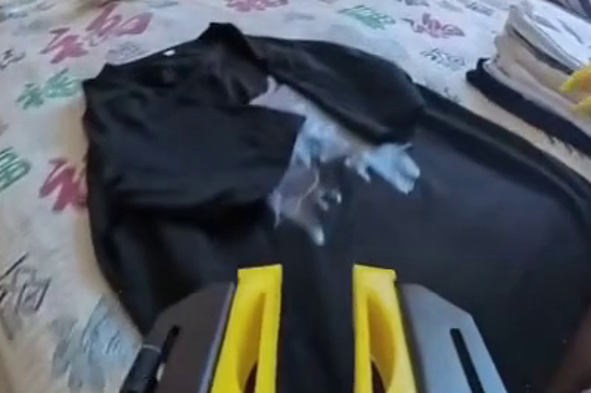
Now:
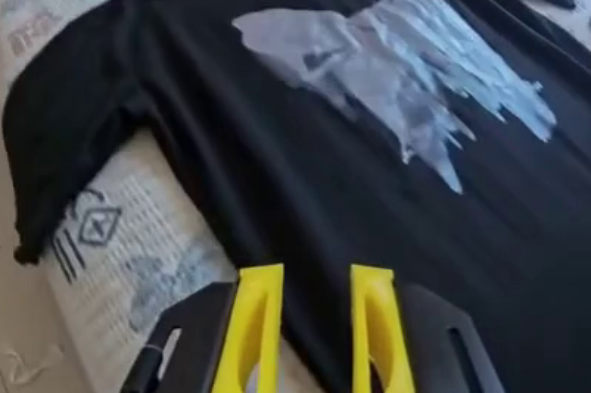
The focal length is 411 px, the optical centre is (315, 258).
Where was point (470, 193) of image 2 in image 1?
[341, 251]
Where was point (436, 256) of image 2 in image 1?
[301, 298]
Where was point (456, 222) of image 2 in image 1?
[320, 270]
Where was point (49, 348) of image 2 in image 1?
out of view
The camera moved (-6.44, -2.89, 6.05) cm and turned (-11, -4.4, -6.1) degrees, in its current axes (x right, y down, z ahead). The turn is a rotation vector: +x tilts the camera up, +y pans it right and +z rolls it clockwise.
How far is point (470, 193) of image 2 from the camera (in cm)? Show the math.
Match in image 1: (341, 251)
Lens distortion: too large to triangulate
Estimated depth ≈ 28.6 cm
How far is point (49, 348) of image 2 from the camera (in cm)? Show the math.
Match in image 1: out of view, so can't triangulate
Estimated depth ≈ 64.6 cm
